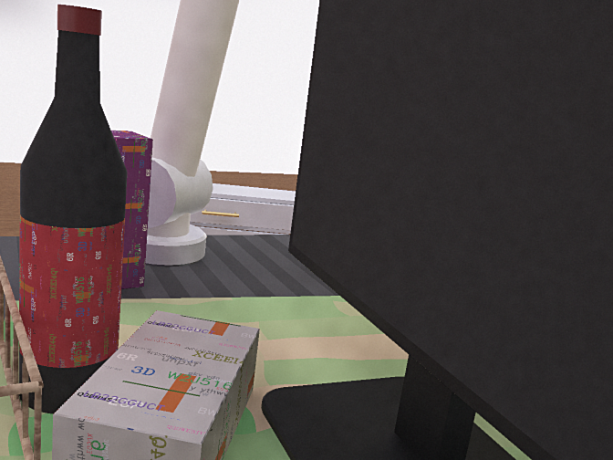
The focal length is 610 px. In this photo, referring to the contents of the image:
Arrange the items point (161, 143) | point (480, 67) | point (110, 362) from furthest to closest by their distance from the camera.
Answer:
point (161, 143) > point (110, 362) > point (480, 67)

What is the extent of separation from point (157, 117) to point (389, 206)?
432 millimetres

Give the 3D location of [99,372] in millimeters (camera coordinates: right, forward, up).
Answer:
(-143, 414, -98)

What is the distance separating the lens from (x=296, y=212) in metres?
0.645

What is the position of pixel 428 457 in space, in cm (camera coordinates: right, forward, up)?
(8.8, 44.3, -16.5)

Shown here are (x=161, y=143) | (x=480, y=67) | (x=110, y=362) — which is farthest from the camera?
(x=161, y=143)

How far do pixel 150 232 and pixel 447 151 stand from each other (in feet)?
1.707

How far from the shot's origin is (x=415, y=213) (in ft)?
1.457

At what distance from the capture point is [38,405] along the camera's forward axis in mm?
362

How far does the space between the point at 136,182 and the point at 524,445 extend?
1.653 feet

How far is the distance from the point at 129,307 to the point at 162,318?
0.177 m

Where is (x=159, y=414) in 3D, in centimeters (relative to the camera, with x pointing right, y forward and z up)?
(-9.2, 37.6, -11.5)

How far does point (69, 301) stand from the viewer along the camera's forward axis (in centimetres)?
44.0

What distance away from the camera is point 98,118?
434 mm

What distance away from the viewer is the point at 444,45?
0.415 meters

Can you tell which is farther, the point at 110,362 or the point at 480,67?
the point at 110,362

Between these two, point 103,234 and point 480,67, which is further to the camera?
point 103,234

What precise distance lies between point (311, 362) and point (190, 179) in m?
0.338

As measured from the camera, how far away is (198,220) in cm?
194.2

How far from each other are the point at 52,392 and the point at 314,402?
0.209 metres

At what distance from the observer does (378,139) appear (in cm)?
49.3

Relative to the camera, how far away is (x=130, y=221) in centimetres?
70.3
